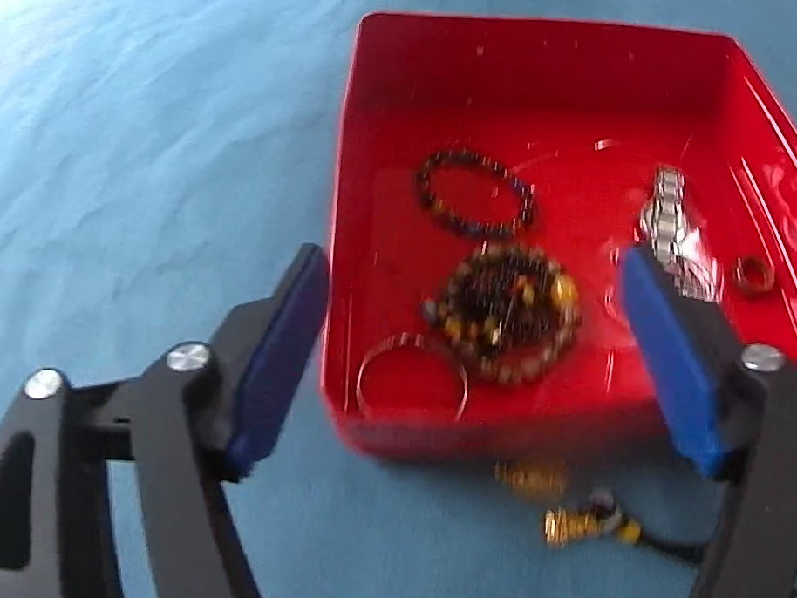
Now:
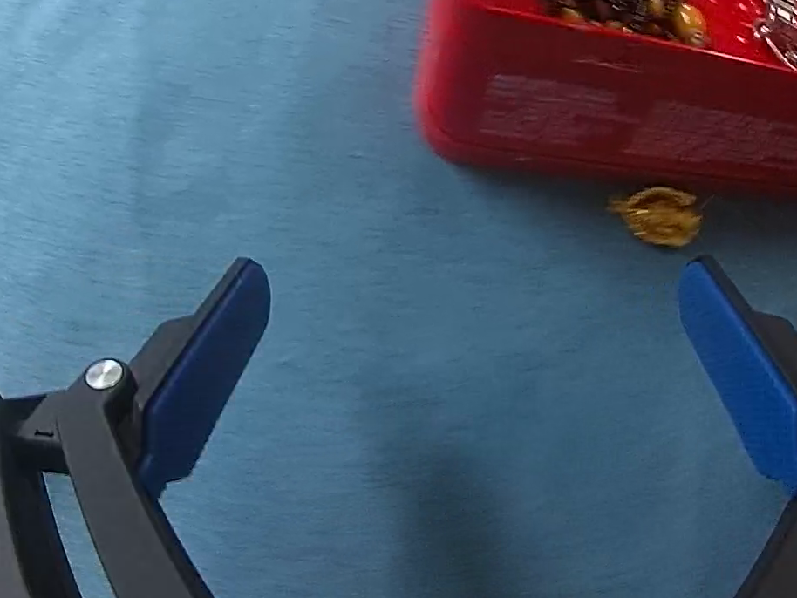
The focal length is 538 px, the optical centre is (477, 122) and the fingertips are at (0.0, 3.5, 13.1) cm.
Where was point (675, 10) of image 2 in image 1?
[550, 286]
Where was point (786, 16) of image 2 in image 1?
[665, 248]
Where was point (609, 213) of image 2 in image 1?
[497, 480]
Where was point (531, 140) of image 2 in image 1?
[419, 450]
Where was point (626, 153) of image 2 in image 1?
[505, 435]
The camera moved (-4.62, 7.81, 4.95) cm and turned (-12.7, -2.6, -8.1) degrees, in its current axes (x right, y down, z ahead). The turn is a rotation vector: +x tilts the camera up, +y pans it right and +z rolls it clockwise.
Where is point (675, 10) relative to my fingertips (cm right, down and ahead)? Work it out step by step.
In image 1: (550, 286)
Lens distortion: too large to triangulate
Depth by eye: about 21.9 cm
Right of the camera: about 8.6 cm
Down from the camera: about -4.9 cm
Offset = (right, down, depth) - fingertips = (8.6, -4.9, 21.9) - (0.0, 3.5, 13.1) = (8.6, -8.4, 8.8) cm
If I closed now, would that point be between the fingertips? no
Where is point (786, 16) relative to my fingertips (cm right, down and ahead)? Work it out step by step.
In image 1: (665, 248)
Lens distortion: too large to triangulate
Depth by eye: about 23.8 cm
Right of the camera: about 15.8 cm
Down from the camera: about -5.4 cm
Offset = (right, down, depth) - fingertips = (15.8, -5.4, 23.8) - (0.0, 3.5, 13.1) = (15.8, -8.9, 10.7) cm
If I closed now, would that point be between the fingertips? no
